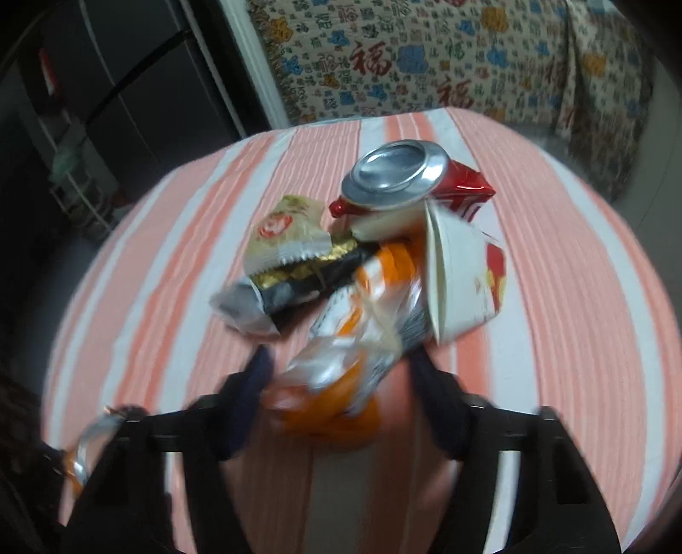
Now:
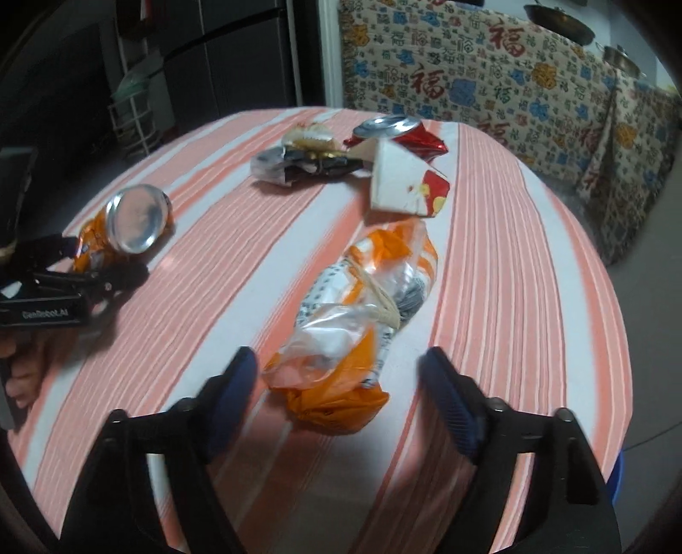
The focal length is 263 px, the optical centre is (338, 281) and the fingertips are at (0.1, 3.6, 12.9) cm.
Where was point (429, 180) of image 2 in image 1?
[491, 261]
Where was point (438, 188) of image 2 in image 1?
[499, 265]
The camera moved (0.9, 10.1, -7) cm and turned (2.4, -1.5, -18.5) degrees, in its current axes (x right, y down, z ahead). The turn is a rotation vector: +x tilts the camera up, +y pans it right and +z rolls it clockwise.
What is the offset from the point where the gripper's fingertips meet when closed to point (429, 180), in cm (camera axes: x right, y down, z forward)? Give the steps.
Match in image 1: (491, 261)
Lens distortion: too large to triangulate
Depth: about 18.0 cm
Right of the camera: about 6.8 cm
Down from the camera: about -7.6 cm
Offset = (right, down, depth) - fingertips = (6.8, -7.6, 18.0) - (0.1, 3.6, 12.9) = (6.7, -11.2, 5.1) cm
Is that point where the fingertips would close? no
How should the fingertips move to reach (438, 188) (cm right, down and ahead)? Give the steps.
Match in image 1: (499, 265)
Lens distortion: too large to triangulate
Depth: about 18.5 cm
Right of the camera: about 7.8 cm
Down from the camera: about -7.3 cm
Offset = (right, down, depth) - fingertips = (7.8, -7.3, 18.5) - (0.1, 3.6, 12.9) = (7.7, -10.9, 5.6) cm
Is that point where the fingertips would close? no
